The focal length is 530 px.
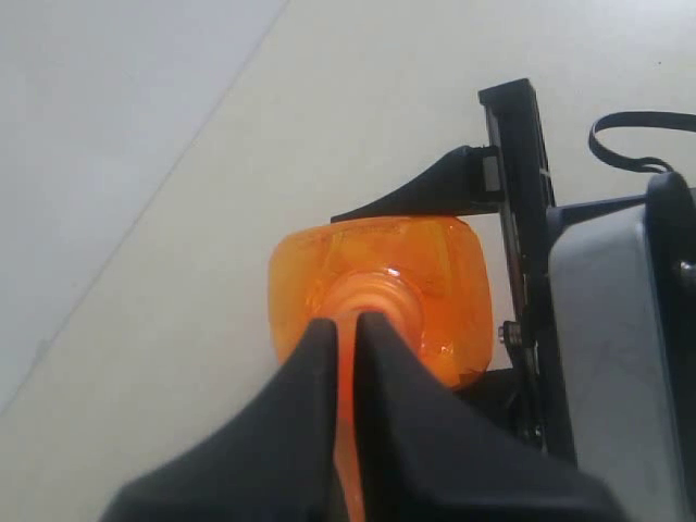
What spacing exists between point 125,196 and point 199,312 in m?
0.121

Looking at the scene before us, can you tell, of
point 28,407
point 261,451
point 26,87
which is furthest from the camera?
point 28,407

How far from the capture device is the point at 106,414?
1.278 ft

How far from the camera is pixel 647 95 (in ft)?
1.421

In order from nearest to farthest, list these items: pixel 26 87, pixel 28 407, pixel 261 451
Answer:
pixel 261 451 < pixel 26 87 < pixel 28 407

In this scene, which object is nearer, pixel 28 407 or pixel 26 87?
pixel 26 87

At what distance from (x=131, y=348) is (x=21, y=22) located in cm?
23.0

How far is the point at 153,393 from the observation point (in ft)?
1.278

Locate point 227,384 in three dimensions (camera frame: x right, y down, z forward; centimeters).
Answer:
(-8.4, 10.5, 38.3)

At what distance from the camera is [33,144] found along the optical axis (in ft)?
1.161

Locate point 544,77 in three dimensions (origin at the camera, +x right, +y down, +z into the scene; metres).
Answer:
(0.168, -0.134, 0.456)

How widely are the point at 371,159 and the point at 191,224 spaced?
158mm

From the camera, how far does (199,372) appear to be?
0.390 m

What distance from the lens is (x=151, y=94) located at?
0.431 m

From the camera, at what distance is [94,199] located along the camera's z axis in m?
0.417

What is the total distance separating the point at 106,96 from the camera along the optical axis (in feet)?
1.283

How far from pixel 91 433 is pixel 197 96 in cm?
28.6

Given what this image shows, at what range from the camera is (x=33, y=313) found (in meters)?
0.405

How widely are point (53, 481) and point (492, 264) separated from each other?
1.127 ft

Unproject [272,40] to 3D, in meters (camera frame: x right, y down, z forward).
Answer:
(-0.070, -0.188, 0.515)

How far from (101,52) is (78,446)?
27.7cm

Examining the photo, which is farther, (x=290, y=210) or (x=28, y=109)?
(x=290, y=210)

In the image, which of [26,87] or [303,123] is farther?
[303,123]
